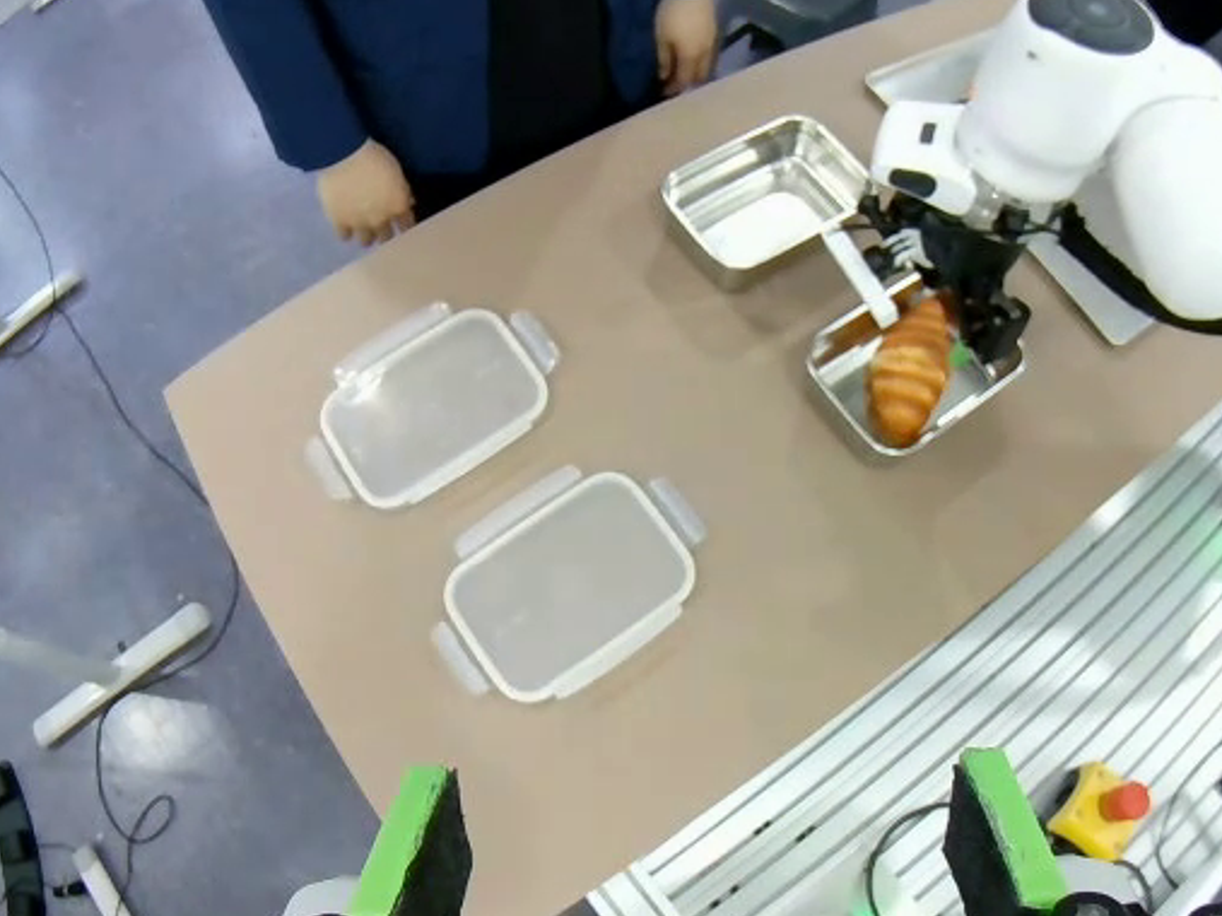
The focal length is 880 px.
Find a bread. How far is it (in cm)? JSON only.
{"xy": [909, 370], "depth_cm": 73.2}
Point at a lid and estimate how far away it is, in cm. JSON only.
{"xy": [444, 391], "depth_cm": 73.3}
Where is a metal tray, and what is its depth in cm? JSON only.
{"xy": [844, 345], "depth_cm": 75.8}
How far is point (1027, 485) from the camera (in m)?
0.760
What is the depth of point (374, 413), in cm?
72.2
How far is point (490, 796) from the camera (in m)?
0.649
